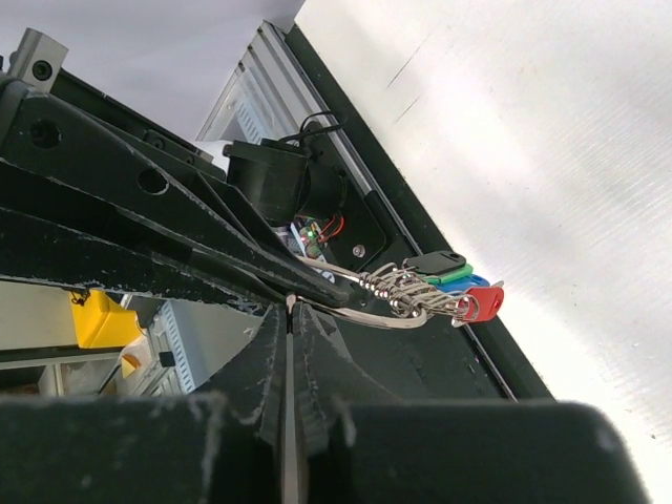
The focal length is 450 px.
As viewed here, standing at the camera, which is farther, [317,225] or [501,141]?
[317,225]

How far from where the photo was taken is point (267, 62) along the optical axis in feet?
2.115

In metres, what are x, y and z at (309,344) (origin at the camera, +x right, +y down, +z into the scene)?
(-0.006, 0.021, 0.103)

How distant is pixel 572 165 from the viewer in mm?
363

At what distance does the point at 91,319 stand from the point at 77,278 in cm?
239.6

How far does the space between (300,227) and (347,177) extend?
0.302 ft

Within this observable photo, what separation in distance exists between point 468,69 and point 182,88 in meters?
0.449

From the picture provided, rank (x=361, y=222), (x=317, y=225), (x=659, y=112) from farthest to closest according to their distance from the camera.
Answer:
(x=317, y=225)
(x=361, y=222)
(x=659, y=112)

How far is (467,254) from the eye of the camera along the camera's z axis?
41.7 cm

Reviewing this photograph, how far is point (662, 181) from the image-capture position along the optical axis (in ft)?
1.067

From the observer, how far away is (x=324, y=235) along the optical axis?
0.539 m

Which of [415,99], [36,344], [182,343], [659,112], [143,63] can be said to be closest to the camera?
[659,112]

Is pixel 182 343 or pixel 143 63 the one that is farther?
pixel 182 343

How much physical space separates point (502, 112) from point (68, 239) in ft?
1.214

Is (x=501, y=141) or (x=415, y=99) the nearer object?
(x=501, y=141)

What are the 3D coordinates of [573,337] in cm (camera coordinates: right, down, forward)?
(17.7, 6.4, 35.6)

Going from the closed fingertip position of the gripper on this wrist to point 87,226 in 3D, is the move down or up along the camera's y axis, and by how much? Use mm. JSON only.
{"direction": "up", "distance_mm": 27}

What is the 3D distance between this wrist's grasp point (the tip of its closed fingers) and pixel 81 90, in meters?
0.104

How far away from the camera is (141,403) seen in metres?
0.032

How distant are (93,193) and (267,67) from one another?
22.41 inches

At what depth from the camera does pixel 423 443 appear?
0.031 meters

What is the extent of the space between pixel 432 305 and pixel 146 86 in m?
0.601

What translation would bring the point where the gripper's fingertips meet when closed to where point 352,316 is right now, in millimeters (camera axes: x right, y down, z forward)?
(21, 6, 26)

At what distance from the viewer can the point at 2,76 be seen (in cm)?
11.9

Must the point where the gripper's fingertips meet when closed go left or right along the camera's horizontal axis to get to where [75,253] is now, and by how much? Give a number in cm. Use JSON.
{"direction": "left", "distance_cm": 6.6}

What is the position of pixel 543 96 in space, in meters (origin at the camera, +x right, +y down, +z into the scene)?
(0.166, -0.126, 0.381)

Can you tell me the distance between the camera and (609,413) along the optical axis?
13.28 inches
